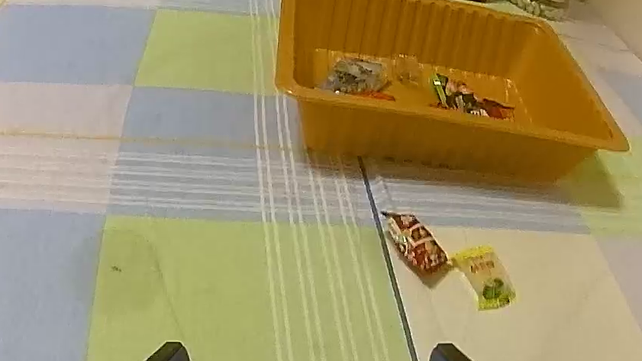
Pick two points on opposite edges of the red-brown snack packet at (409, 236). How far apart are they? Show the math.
Real span ≈ 4.8 cm
Opposite edges: (391, 212), (436, 272)
Span in the image = √((436 - 391)² + (272 - 212)²) = 75 px
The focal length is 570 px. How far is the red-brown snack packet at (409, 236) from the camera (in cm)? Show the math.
Depth = focal length × real span / span in the image = 570 × 4.8 / 75 = 36.5 cm
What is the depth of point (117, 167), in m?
0.371
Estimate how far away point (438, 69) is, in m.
0.541
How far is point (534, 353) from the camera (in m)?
0.318
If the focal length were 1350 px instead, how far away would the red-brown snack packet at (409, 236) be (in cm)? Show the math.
Depth = focal length × real span / span in the image = 1350 × 4.8 / 75 = 86.4 cm
